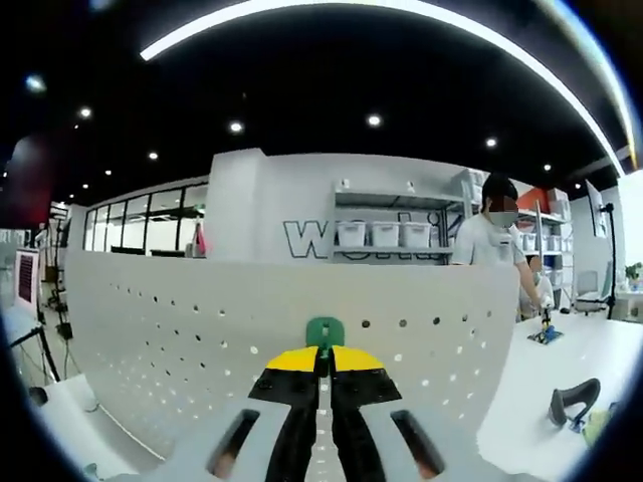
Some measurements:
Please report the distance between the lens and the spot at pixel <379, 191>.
The spot at pixel <379, 191> sits about 6.9 feet away.
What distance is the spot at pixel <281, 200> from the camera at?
Somewhere near 8.8 feet.
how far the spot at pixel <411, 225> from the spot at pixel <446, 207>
About 3.0 feet apart.
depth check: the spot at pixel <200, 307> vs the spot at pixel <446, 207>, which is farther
The more distant is the spot at pixel <446, 207>.
